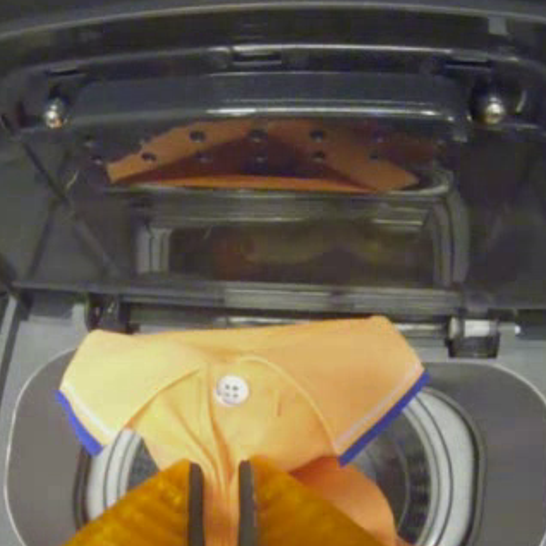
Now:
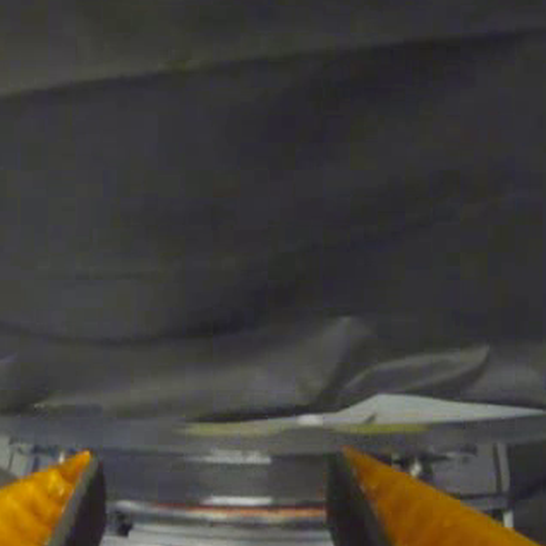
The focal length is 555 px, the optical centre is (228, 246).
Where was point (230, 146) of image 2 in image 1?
out of view
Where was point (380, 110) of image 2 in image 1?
out of view
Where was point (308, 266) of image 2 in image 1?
hidden
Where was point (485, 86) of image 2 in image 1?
out of view
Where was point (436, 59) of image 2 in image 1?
out of view
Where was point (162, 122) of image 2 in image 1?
out of view
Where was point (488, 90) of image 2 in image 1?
out of view
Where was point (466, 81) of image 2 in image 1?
out of view
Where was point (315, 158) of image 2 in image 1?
out of view
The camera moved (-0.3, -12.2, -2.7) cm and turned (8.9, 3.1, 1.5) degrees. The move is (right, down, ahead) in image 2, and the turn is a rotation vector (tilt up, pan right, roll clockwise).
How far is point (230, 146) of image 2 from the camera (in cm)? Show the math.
Same point in image 1: out of view, so can't triangulate
Estimated depth ≈ 45.6 cm
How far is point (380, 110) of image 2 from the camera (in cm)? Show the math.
Same point in image 1: out of view, so can't triangulate
Estimated depth ≈ 42.6 cm
